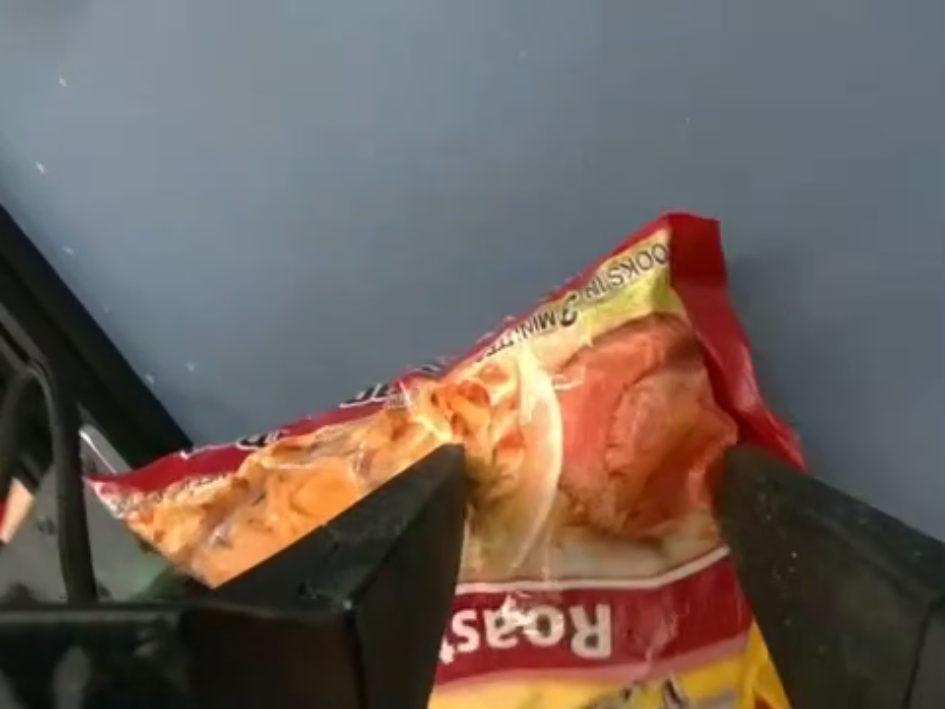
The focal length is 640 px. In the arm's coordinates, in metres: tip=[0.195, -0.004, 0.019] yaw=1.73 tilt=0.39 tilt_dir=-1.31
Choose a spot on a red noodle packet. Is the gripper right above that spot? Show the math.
Red noodle packet: at (589, 444)
Going straight down, the gripper lands at: (596, 471)
Error right in the picture ~ 0.002 m
Error up in the picture ~ 0.011 m
Picture right, in the arm's axes = (cos(yaw), sin(yaw)) = (cos(1.73), sin(1.73)) = (-0.159, 0.987)
Picture up, in the arm's axes = (-sin(yaw), cos(yaw)) = (-0.987, -0.159)
Move = error right * picture right + error up * picture up = 0.002 * (-0.159, 0.987) + 0.011 * (-0.987, -0.159) = (-0.011, 0.000) m
New position = tip + move = (0.195, -0.004) + (-0.011, 0.000) = (0.184, -0.004) m
Length of the move = sqrt((-0.011)**2 + 0.000**2) = 0.011 m
Lined up (within 0.02 m)? 0.011 < 0.02, so yes
